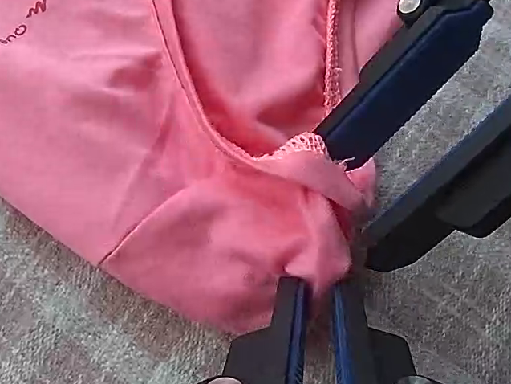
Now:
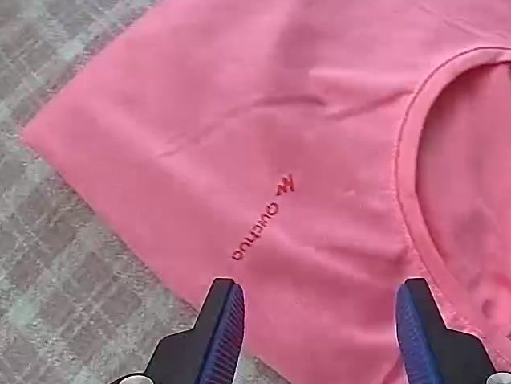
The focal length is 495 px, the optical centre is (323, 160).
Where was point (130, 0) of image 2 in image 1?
out of view
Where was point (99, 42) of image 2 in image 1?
out of view
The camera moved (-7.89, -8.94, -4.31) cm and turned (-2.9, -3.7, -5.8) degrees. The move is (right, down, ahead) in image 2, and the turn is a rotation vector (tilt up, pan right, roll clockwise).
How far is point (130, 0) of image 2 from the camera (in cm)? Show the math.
Same point in image 1: out of view, so can't triangulate
Estimated depth ≈ 27.0 cm
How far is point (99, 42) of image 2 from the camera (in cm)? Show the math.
Same point in image 1: out of view, so can't triangulate
Estimated depth ≈ 25.6 cm
